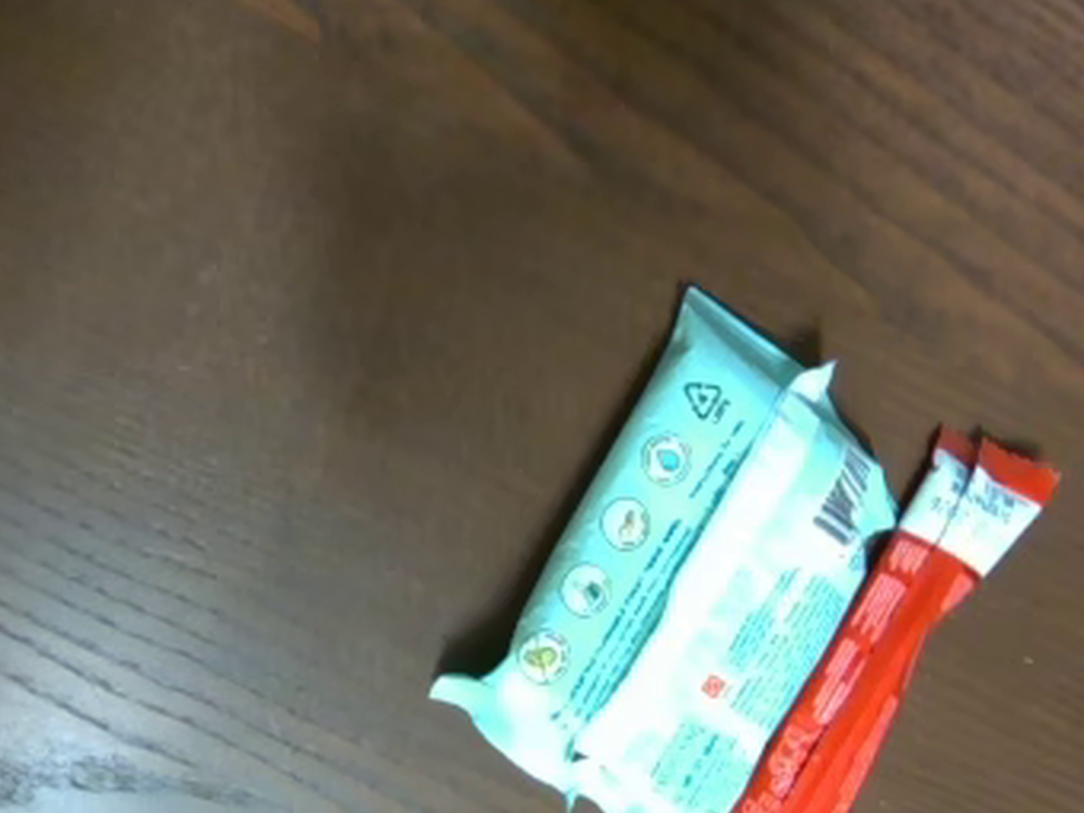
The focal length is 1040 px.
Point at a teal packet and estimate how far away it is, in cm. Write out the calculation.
Position in the image: (709, 565)
Edge pixels: (556, 790), (828, 366)
Apparent size = √((828 - 556)² + (790 - 366)²) = 504 px
Physical size ≈ 12.8 cm
Depth = focal length × physical size / apparent size = 1040 × 12.8 / 504 = 26.4 cm
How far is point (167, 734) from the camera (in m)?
0.266
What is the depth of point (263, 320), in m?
0.259
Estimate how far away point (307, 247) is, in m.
0.258
